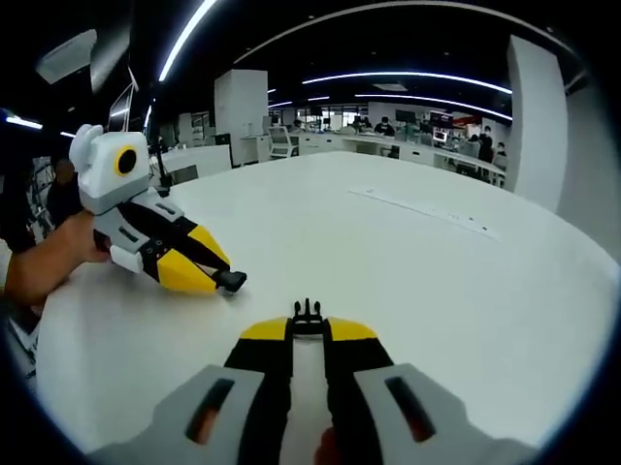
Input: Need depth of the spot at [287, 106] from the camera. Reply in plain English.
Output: The range from the camera to the spot at [287, 106] is 492.6 cm.
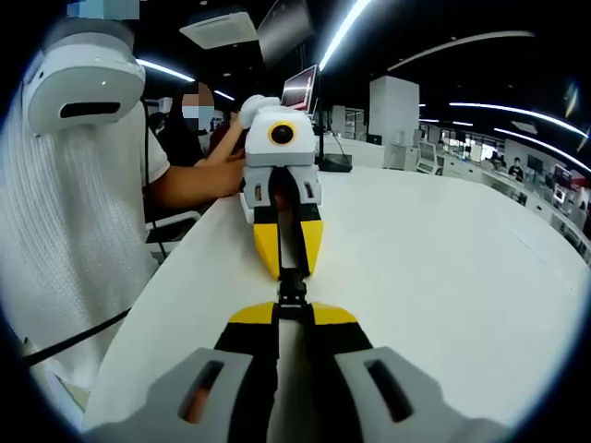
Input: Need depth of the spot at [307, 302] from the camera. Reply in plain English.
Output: The range from the camera to the spot at [307, 302] is 13.4 cm.
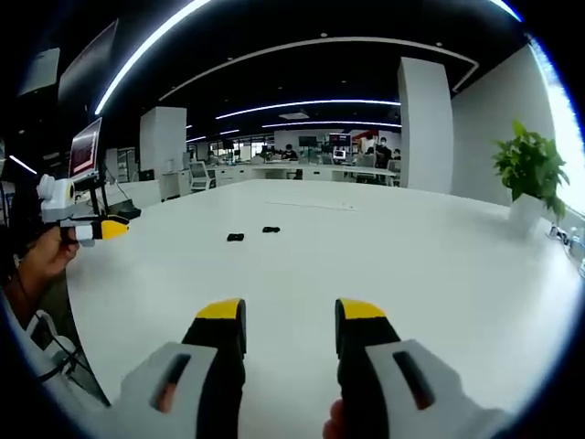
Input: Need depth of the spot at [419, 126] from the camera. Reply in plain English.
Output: The range from the camera to the spot at [419, 126] is 169.4 cm.
